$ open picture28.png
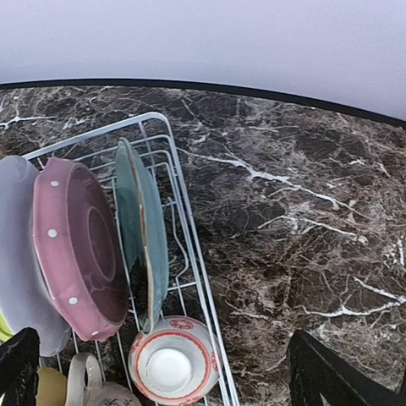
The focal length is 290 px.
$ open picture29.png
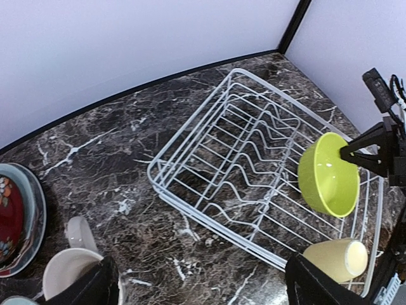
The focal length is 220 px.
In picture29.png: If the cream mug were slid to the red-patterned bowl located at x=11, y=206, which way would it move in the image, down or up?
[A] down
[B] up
[B]
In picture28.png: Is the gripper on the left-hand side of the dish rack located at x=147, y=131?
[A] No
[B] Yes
[A]
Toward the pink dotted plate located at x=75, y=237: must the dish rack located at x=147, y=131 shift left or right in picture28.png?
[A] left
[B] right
[A]
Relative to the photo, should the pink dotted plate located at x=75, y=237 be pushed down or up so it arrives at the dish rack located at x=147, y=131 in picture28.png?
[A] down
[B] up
[B]
